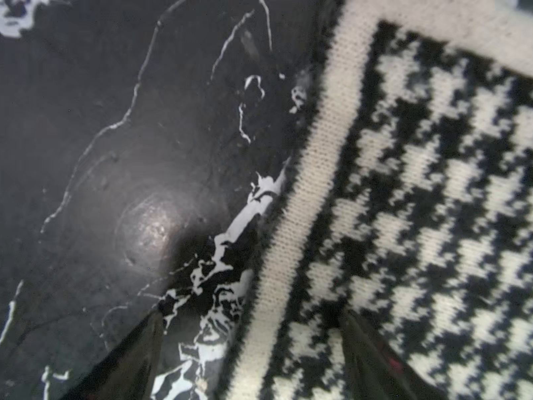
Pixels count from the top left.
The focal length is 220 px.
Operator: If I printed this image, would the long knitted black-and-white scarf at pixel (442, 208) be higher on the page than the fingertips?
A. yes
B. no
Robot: A
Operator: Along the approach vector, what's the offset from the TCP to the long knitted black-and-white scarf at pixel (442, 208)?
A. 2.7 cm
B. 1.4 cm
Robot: B
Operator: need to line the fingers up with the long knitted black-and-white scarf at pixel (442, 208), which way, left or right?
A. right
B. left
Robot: A
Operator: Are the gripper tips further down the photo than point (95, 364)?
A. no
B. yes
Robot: A
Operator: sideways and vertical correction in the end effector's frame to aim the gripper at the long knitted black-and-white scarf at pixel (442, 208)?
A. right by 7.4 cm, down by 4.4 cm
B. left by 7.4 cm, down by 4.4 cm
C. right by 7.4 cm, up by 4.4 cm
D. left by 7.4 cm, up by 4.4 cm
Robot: C
